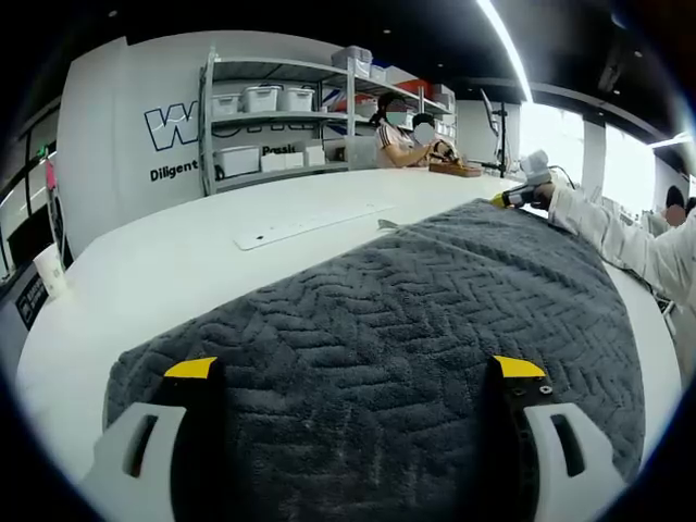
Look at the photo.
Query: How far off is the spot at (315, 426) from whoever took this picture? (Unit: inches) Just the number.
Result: 3.2
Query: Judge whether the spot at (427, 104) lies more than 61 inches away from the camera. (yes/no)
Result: yes
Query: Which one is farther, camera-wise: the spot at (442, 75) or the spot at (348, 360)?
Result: spot at (442, 75)
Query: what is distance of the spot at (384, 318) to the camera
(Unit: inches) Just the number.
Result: 5.8
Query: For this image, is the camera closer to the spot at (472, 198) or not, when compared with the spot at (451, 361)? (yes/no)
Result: no
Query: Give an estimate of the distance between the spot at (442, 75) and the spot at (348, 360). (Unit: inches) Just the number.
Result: 220.7
